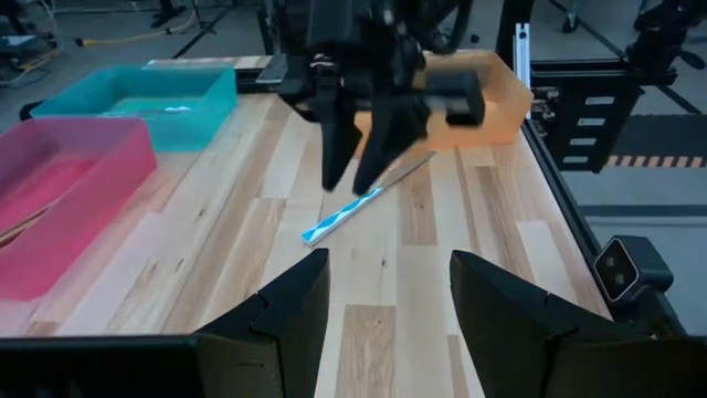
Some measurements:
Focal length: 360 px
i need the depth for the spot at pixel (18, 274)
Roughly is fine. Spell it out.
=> Thirty-three centimetres.
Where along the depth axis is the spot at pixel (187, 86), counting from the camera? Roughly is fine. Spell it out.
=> Sixty-six centimetres.
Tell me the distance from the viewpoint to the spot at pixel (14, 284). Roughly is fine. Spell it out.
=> Thirty-four centimetres.
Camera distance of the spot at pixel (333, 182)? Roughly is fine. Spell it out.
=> Thirty centimetres.
